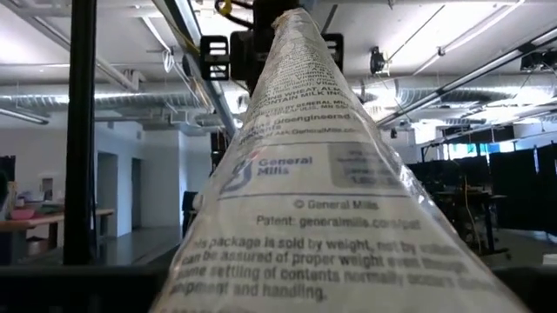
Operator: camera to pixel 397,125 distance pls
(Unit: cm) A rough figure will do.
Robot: About 512 cm.
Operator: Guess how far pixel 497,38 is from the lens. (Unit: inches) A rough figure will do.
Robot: I'd say 143 in.
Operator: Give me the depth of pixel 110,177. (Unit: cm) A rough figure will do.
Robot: Roughly 461 cm from the viewpoint.
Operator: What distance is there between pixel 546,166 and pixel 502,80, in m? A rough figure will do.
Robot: Around 1.47 m.
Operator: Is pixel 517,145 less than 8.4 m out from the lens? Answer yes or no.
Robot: yes
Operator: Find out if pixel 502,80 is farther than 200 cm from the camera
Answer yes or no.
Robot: yes
